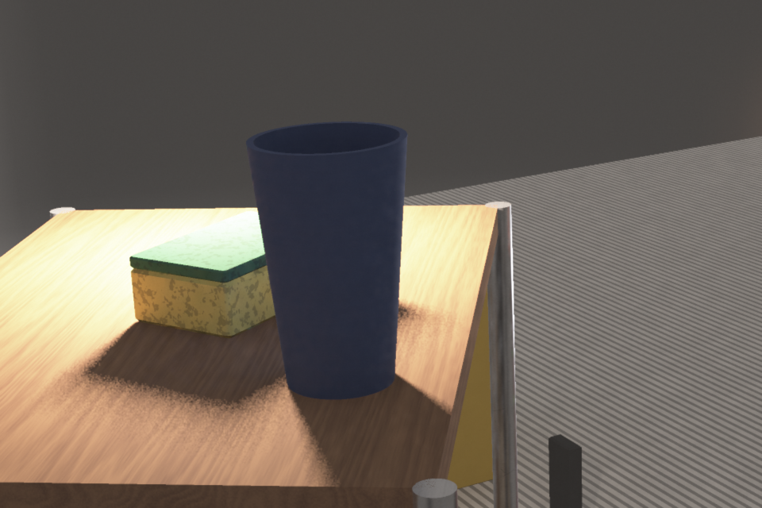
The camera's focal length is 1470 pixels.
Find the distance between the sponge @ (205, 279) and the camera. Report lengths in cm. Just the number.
69.0
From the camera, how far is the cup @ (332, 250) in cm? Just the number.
58.8
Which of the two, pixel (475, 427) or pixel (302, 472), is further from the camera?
pixel (475, 427)
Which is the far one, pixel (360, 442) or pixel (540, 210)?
pixel (540, 210)
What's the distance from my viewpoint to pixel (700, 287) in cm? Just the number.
479.7
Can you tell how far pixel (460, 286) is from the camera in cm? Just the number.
75.3
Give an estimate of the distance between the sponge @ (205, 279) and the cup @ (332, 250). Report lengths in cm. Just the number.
12.0
